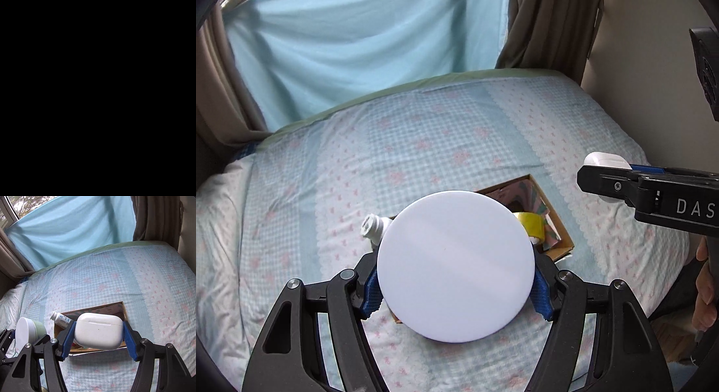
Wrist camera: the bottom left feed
Please tell me the depth of point (43, 241) as seen from the camera. Answer in centimeters. Answer: 75.4 cm
Estimate the true distance between the bed near (166, 286) and point (43, 241). Answer in centimeters. Answer: 116.2 cm
I'd like the distance from the camera to the jar near (28, 331). Answer in centimeters. Answer: 11.0 cm
